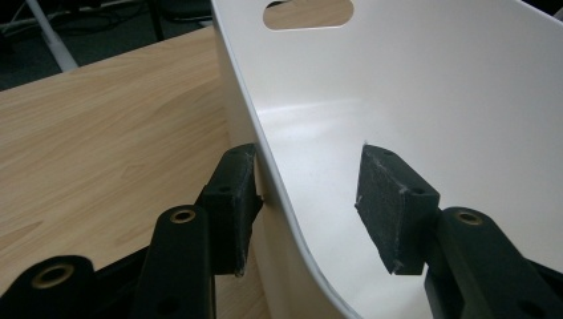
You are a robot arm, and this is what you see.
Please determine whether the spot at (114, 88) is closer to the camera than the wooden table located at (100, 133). Nope
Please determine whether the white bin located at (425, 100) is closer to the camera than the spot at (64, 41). Yep
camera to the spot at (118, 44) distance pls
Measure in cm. 150.7 centimetres
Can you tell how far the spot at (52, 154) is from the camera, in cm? 26.3 centimetres
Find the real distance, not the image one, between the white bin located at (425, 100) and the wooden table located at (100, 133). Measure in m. 0.313 metres
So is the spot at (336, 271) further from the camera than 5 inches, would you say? Yep
